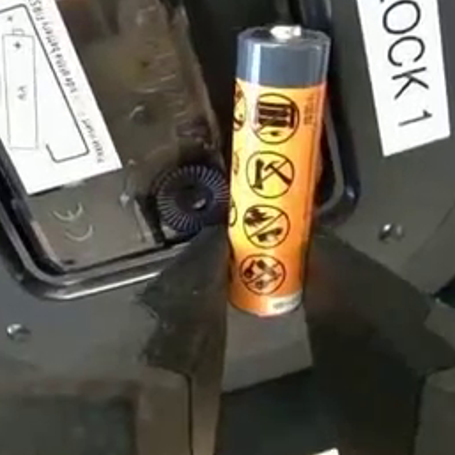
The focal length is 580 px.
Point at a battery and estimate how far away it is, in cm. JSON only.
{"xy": [284, 50], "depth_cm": 7.8}
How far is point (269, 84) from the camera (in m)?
0.08
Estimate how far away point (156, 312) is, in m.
0.07
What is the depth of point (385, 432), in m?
0.07
